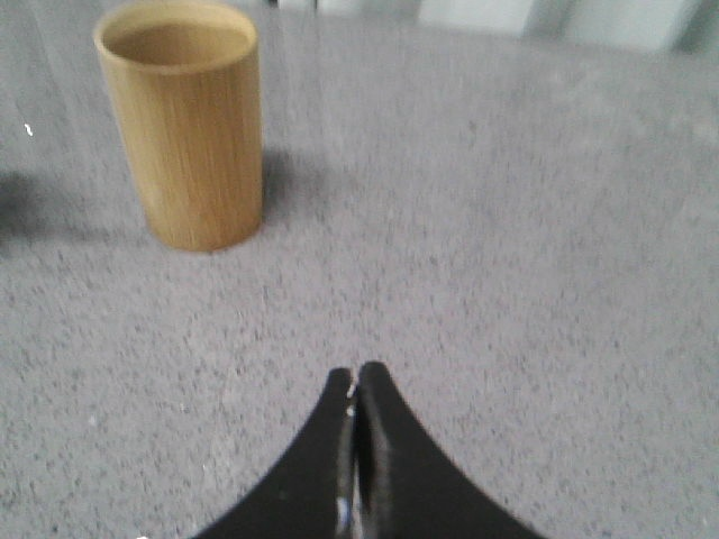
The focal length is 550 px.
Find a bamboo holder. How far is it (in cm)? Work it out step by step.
Location: (185, 125)
Opposite edges: (122, 140), (261, 102)
Span in the image = √((261 − 122)² + (140 − 102)²) = 144 px
Real span ≈ 7.9 cm
Distance = focal length × real span ÷ span in the image = 550 × 7.9 ÷ 144 = 30.2 cm
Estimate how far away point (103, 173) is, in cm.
40.6
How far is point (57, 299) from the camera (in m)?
0.327
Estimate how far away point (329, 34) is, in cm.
59.3
